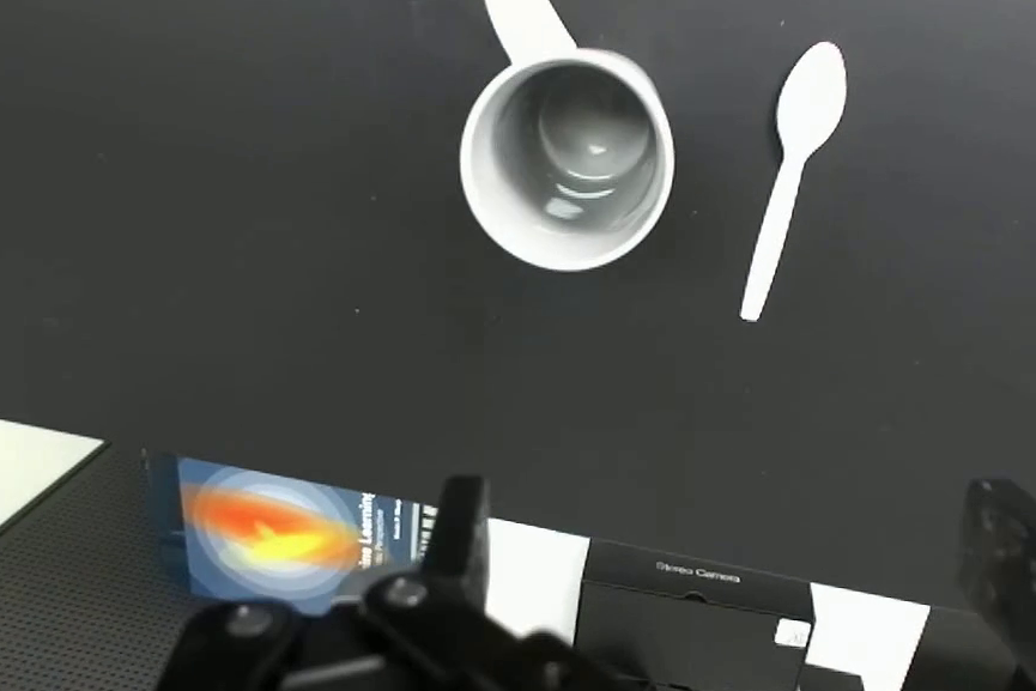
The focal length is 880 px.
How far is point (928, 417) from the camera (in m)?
0.51
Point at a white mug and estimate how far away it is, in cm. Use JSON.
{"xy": [568, 137], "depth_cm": 46.4}
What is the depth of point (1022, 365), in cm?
49.3
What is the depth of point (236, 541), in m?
0.91
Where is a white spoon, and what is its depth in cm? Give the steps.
Position in the image: (813, 95)
Edge pixels: (749, 319), (828, 42)
Apparent span = sqrt((828 - 749)^2 + (319 - 42)^2) = 288 px
Real span ≈ 14.7 cm
Distance from the camera = focal length * real span / apparent span = 880 * 14.7 / 288 = 44.9 cm
